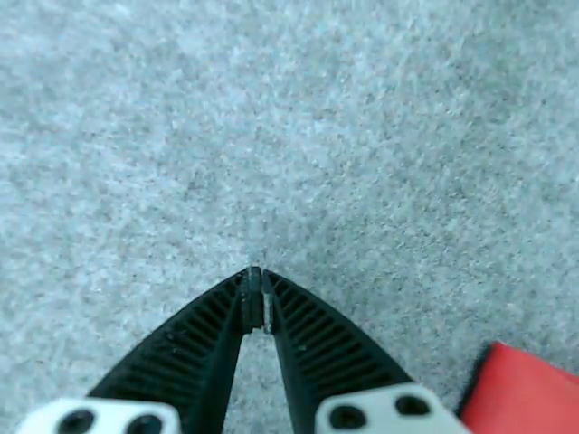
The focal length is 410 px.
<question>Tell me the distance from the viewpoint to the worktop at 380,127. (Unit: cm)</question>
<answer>12.6 centimetres</answer>
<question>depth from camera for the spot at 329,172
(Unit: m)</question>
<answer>0.127 metres</answer>
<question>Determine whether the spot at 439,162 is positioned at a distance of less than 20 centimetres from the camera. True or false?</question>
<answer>True</answer>
